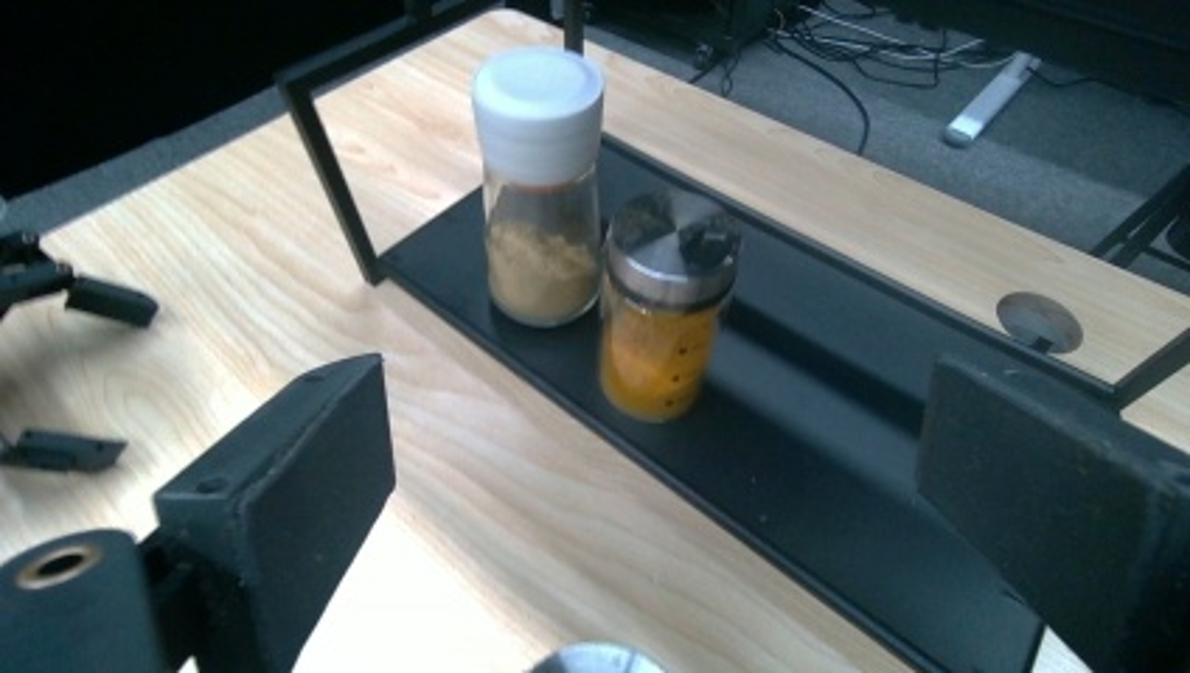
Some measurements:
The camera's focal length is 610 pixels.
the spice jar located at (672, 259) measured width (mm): 52
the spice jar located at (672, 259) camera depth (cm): 24.1
